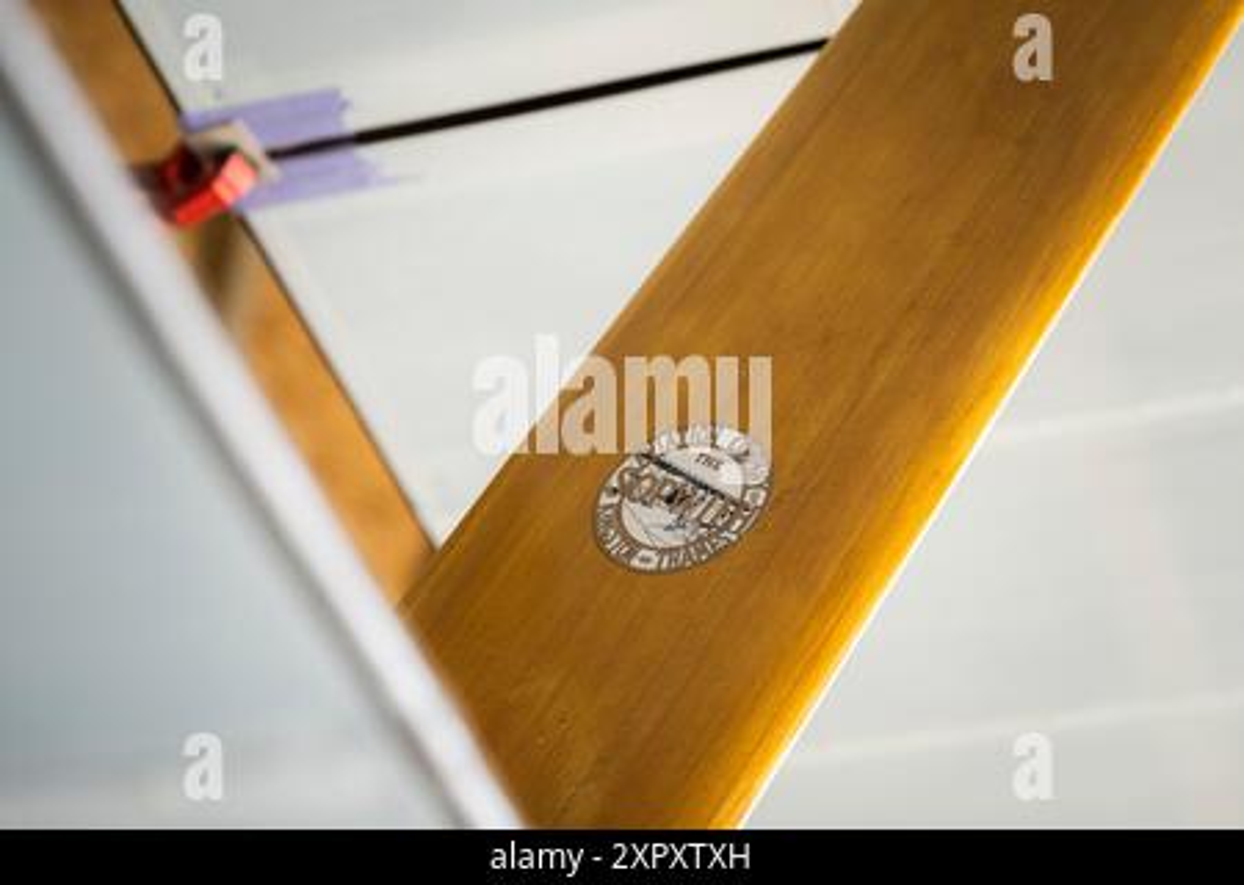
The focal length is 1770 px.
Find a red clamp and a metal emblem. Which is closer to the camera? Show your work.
Red clamp: pixel (208, 175), depth ≈ 67.0 cm
Metal emblem: pixel (681, 499), depth ≈ 51.6 cm
Depths: 51.6 < 67.0
Closer to the camera: metal emblem
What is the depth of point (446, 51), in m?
0.830
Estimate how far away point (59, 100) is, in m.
0.268
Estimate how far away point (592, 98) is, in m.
0.835
